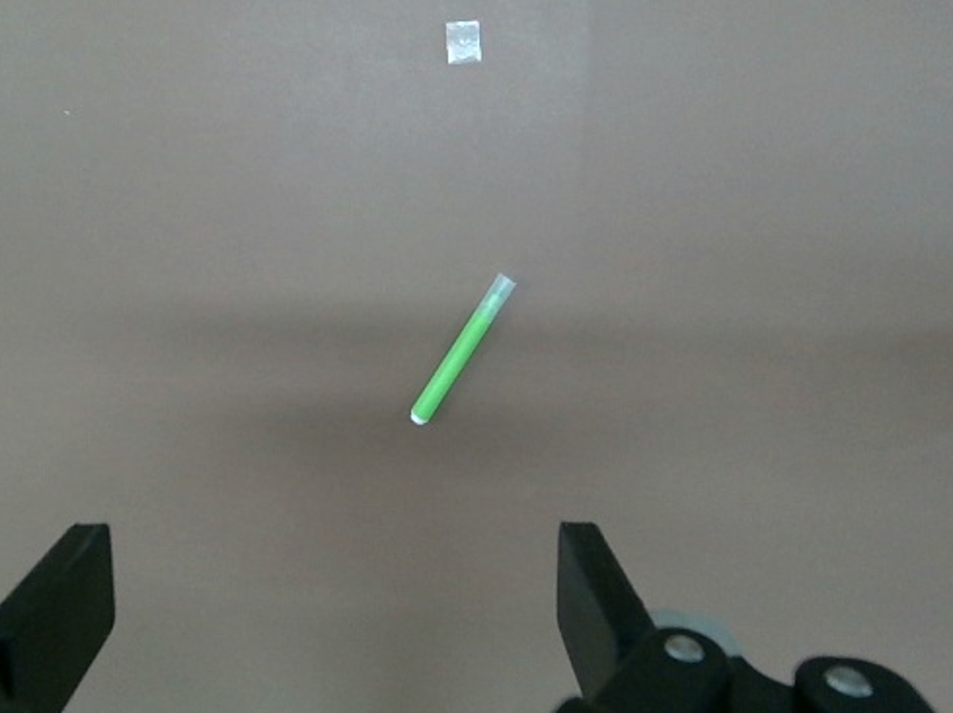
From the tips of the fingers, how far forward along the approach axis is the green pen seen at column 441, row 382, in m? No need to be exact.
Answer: 0.40 m ahead.
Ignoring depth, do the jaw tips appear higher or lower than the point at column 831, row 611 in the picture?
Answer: The jaw tips are higher in the picture.
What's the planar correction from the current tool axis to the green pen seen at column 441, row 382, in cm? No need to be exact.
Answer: You'd move 5 cm to the right and 7 cm down.
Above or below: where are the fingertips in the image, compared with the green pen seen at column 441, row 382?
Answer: In the image, the fingertips are below the green pen seen at column 441, row 382.
